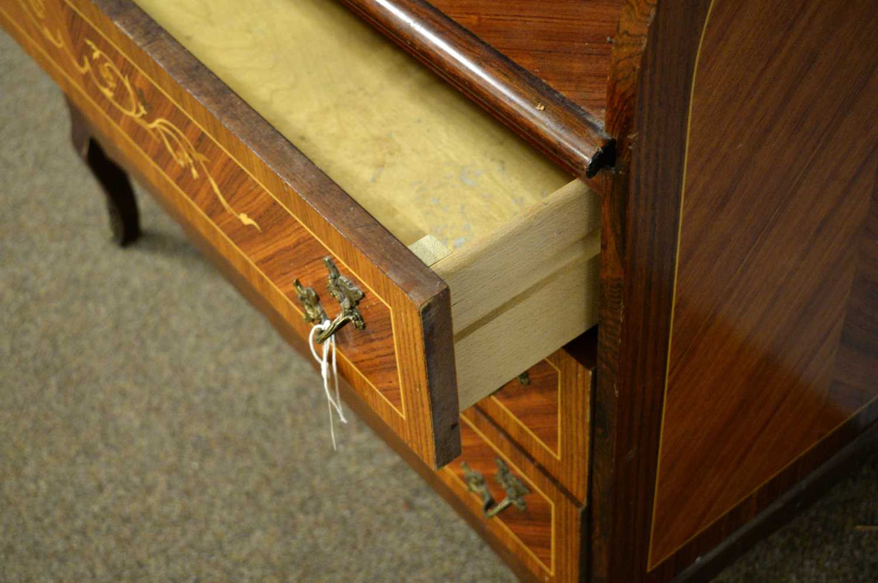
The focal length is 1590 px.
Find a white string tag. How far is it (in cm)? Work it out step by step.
Position in the image: (326, 374)
Opposite edges: (321, 323), (336, 449)
Span in pixels = √((336 − 321)² + (449 − 323)²) = 127 px
Physical span ≈ 9.8 cm
Distance from the camera = focal length × physical span ÷ span in pixels = 1590 × 9.8 ÷ 127 = 122.7 cm
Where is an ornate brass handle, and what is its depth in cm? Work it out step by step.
Position in the image: (340, 295)
Opposite edges: (323, 258), (342, 326)
Span in pixels = √((342 − 323)² + (326 − 258)²) = 71 px
Physical span ≈ 5.2 cm
Distance from the camera = focal length × physical span ÷ span in pixels = 1590 × 5.2 ÷ 71 = 116.5 cm
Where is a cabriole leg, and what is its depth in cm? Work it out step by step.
Position in the image: (107, 180)
Opposite edges: (67, 99), (135, 240)
Span in pixels = √((135 − 67)² + (240 − 99)²) = 157 px
Physical span ≈ 19.5 cm
Distance from the camera = focal length × physical span ÷ span in pixels = 1590 × 19.5 ÷ 157 = 197.5 cm
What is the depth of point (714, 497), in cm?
145.7
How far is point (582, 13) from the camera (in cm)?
117.2
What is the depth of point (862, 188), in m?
1.25
